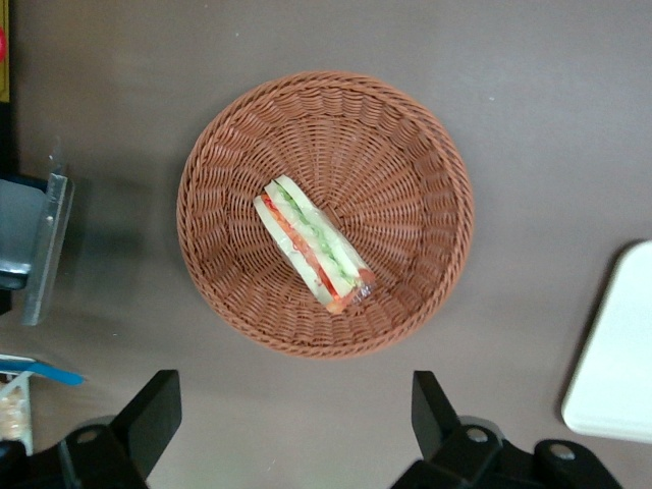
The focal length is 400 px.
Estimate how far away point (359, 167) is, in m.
0.413
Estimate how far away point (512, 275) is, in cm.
46.3
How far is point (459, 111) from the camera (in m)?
0.410
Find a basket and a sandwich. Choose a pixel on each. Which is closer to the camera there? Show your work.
Basket: pixel (209, 183), depth: about 39.8 cm
Sandwich: pixel (314, 246), depth: about 35.4 cm
Comparison: 35.4 < 39.8
Closer: sandwich
